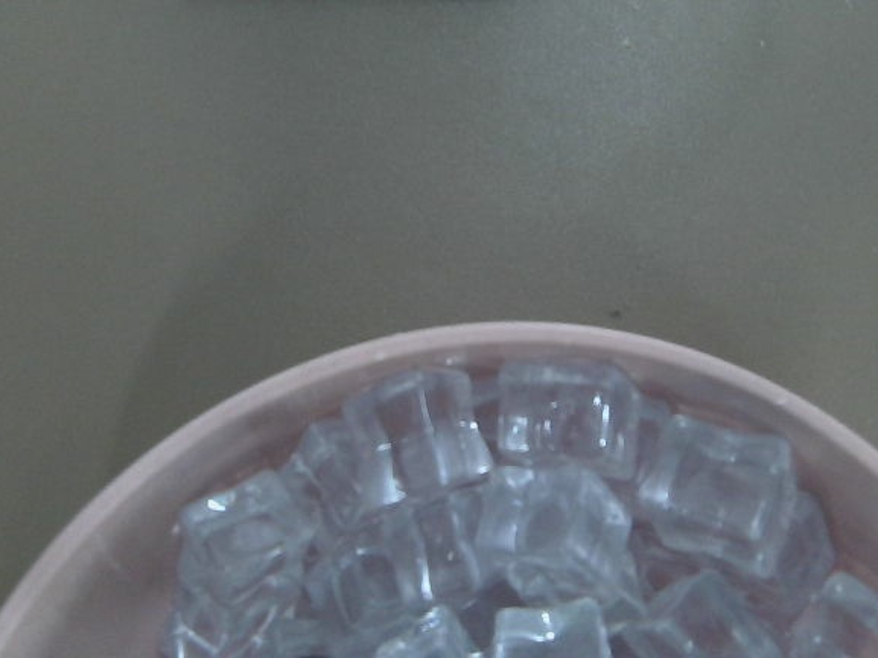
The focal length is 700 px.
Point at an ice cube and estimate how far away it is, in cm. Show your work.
Position in the image: (566, 407)
Endpoints: (501, 412), (636, 422)
Span in the image = √((636 − 501)² + (422 − 412)²) = 135 px
Actual span ≈ 2.8 cm
Depth = focal length × actual span ÷ span in the image = 700 × 2.8 ÷ 135 = 14.5 cm
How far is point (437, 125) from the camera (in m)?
0.229
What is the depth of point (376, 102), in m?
0.228
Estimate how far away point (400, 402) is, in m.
0.144
